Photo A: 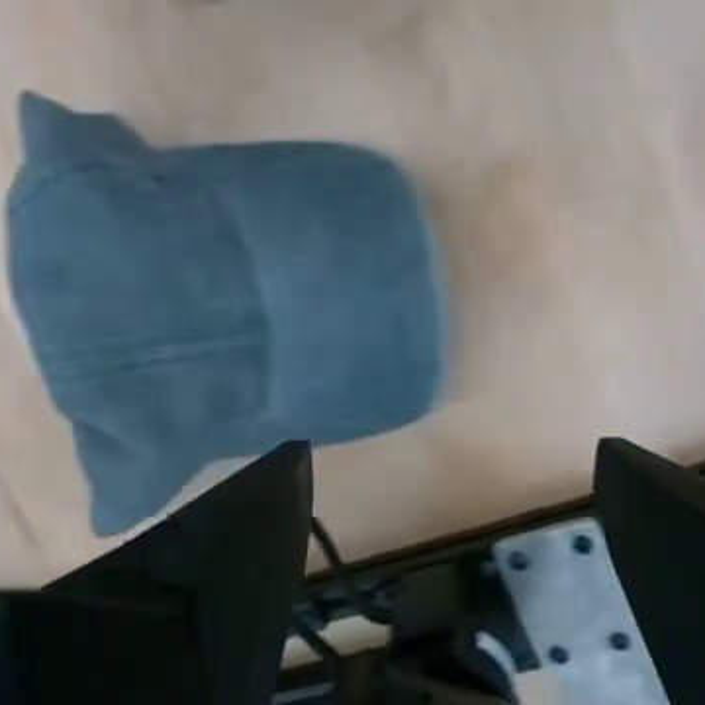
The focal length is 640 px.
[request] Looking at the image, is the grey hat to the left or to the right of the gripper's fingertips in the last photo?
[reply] left
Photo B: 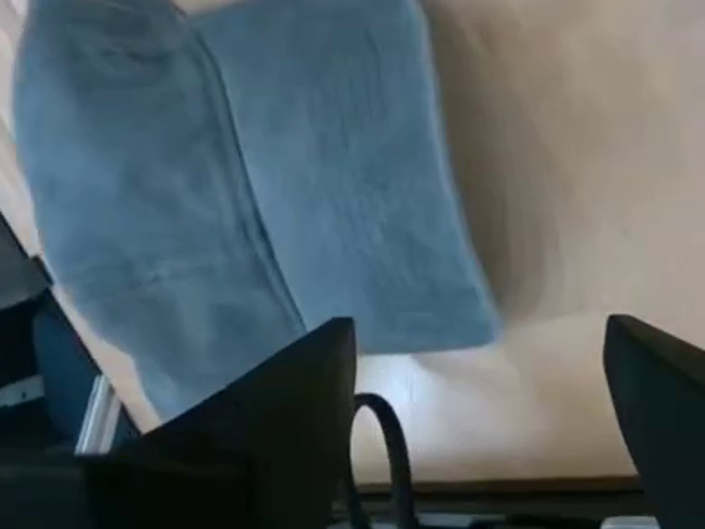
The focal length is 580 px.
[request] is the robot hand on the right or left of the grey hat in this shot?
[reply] right
